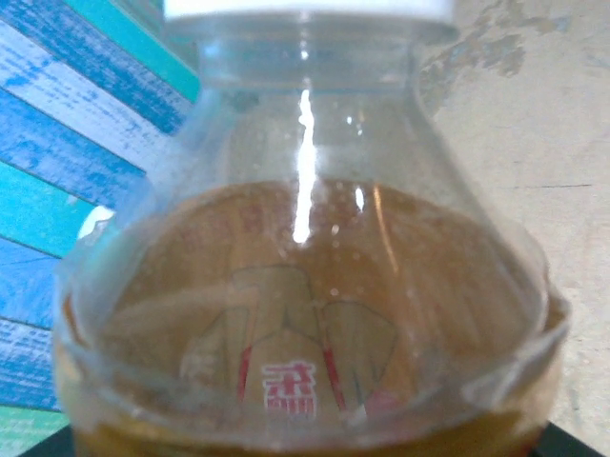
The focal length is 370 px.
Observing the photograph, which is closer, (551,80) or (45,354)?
(551,80)

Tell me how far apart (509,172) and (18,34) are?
678 millimetres

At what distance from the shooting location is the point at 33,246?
0.506 metres

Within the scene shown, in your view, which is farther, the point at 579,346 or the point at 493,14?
the point at 493,14

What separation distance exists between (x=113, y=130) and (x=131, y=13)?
9.34 inches

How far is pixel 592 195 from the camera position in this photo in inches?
10.63

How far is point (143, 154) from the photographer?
652 millimetres

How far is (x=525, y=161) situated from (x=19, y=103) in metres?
0.643

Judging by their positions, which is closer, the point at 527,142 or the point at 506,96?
the point at 527,142

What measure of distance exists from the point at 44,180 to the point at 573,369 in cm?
64.3

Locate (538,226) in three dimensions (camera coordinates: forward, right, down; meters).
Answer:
(0.285, 0.179, -0.002)

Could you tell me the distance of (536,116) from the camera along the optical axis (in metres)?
0.327

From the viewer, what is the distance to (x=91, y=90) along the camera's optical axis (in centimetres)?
60.5

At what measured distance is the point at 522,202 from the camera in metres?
0.301

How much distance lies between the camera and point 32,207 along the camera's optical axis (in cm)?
51.3

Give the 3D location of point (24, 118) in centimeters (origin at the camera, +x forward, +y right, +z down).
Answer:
(52.5, -40.3, -15.8)

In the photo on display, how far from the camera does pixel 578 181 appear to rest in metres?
0.281

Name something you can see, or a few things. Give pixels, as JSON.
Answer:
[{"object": "amber bottle", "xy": [305, 314]}]
